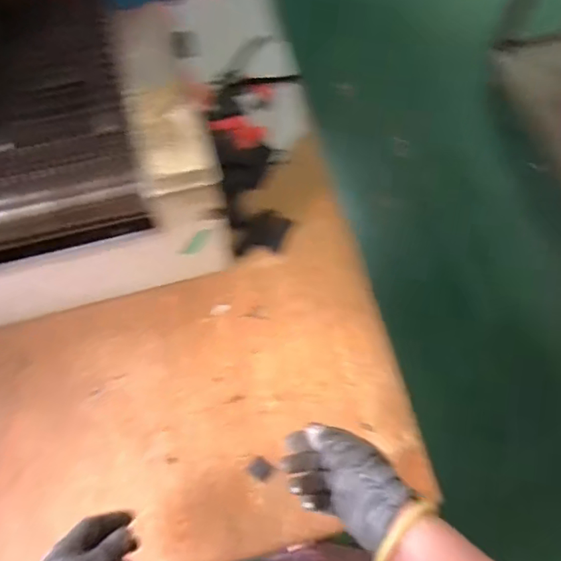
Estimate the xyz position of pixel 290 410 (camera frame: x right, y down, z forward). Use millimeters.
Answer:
(12, 169, 664)

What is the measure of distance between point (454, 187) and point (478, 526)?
122.8 cm

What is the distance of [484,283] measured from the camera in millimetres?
1890

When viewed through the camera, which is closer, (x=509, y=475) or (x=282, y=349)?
(x=282, y=349)

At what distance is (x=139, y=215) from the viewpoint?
576 mm

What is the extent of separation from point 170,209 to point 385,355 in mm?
344

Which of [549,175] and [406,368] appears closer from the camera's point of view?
[549,175]

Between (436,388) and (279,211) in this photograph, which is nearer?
(279,211)

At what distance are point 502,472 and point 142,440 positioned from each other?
145.4 cm

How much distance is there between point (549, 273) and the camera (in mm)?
1681

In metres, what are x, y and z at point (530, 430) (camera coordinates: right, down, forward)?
(0.808, 0.486, 1.653)

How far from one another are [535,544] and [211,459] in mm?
1379

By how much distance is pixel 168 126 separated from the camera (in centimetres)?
55.4

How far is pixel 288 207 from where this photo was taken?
0.76m

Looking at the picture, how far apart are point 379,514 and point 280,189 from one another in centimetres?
49.5

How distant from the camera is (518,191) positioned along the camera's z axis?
1.79 m

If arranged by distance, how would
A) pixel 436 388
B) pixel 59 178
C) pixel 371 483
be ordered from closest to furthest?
pixel 371 483
pixel 59 178
pixel 436 388

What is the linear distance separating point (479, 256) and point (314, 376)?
1.43 m

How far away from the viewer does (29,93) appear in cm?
60.2

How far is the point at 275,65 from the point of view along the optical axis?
91.6 centimetres

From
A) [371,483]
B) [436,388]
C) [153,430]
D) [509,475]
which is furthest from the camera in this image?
[436,388]

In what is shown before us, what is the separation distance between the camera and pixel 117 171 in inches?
23.25

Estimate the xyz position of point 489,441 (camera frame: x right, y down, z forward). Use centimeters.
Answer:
(71.6, 55.5, 175.5)
